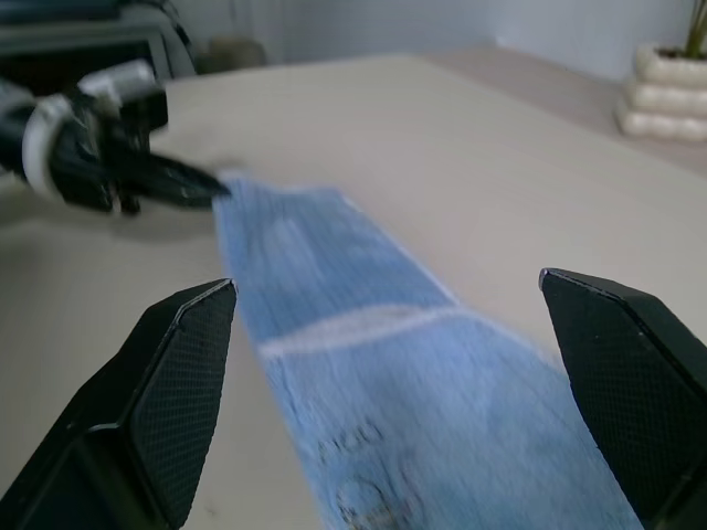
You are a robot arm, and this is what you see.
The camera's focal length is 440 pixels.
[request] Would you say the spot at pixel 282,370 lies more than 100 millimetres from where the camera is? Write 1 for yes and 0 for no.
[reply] 1
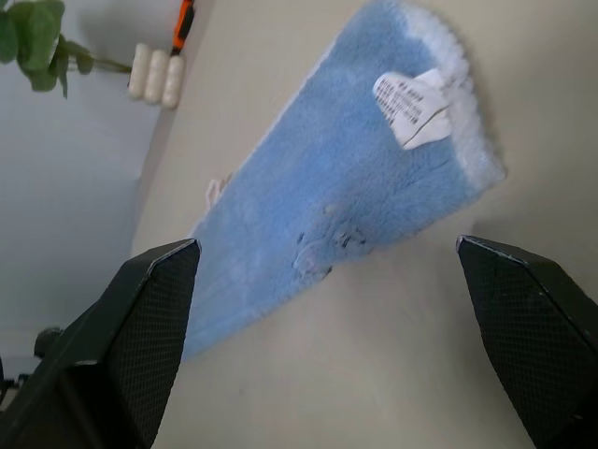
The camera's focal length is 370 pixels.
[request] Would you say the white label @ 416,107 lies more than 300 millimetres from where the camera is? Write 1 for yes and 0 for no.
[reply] 0
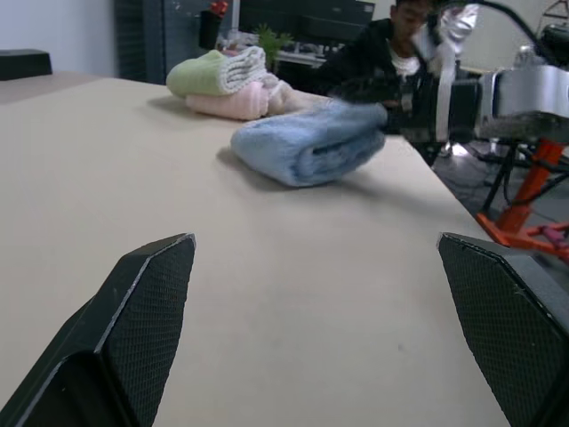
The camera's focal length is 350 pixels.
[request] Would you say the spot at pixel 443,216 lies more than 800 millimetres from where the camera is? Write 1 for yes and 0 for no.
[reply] 0
